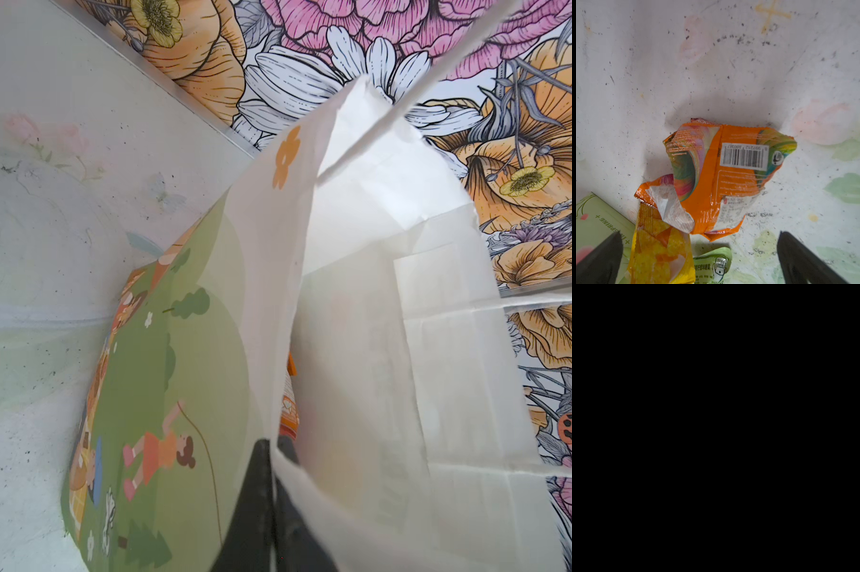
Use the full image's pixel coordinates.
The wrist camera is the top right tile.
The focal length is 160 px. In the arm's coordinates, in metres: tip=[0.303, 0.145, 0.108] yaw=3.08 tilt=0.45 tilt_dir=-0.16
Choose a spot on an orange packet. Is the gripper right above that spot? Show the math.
Orange packet: at (722, 177)
Going straight down, the gripper lands at: (718, 201)
Gap right in the image ≈ 0.000 m
Gap up in the image ≈ 0.016 m
Image right, in the arm's axes = (cos(yaw), sin(yaw)) = (cos(3.08), sin(3.08)) = (-0.998, 0.062)
Image up, in the arm's axes = (-sin(yaw), cos(yaw)) = (-0.062, -0.998)
Move = gap right × image right + gap up × image up = 0.000 × (-0.998, 0.062) + 0.016 × (-0.062, -0.998) = (-0.001, -0.016) m
New position = tip + move = (0.303, 0.145) + (-0.001, -0.016) = (0.302, 0.129) m
Distance to move = √((-0.001)² + (-0.016)²) = 0.016 m
Lined up (within 0.02 m)? 0.016 < 0.02, so yes
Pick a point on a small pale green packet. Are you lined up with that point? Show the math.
Small pale green packet: at (713, 265)
Going straight down, the gripper lands at: (718, 201)
Gap right in the image ≈ -0.012 m
Gap up in the image ≈ -0.136 m
Image right, in the arm's axes = (cos(yaw), sin(yaw)) = (cos(3.08), sin(3.08)) = (-0.998, 0.062)
Image up, in the arm's axes = (-sin(yaw), cos(yaw)) = (-0.062, -0.998)
Move = gap right × image right + gap up × image up = -0.012 × (-0.998, 0.062) + (-0.136) × (-0.062, -0.998) = (0.020, 0.135) m
New position = tip + move = (0.303, 0.145) + (0.020, 0.135) = (0.323, 0.280) m
Distance to move = √(0.020² + 0.135²) = 0.136 m
Lined up (within 0.02 m)? 0.136 ≥ 0.02, so no
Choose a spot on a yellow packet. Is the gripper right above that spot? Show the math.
Yellow packet: at (659, 248)
Going straight down, the gripper lands at: (718, 201)
Gap right in the image ≈ -0.059 m
Gap up in the image ≈ -0.076 m
Image right, in the arm's axes = (cos(yaw), sin(yaw)) = (cos(3.08), sin(3.08)) = (-0.998, 0.062)
Image up, in the arm's axes = (-sin(yaw), cos(yaw)) = (-0.062, -0.998)
Move = gap right × image right + gap up × image up = -0.059 × (-0.998, 0.062) + (-0.076) × (-0.062, -0.998) = (0.064, 0.072) m
New position = tip + move = (0.303, 0.145) + (0.064, 0.072) = (0.367, 0.217) m
Distance to move = √(0.064² + 0.072²) = 0.096 m
Lined up (within 0.02 m)? 0.096 ≥ 0.02, so no
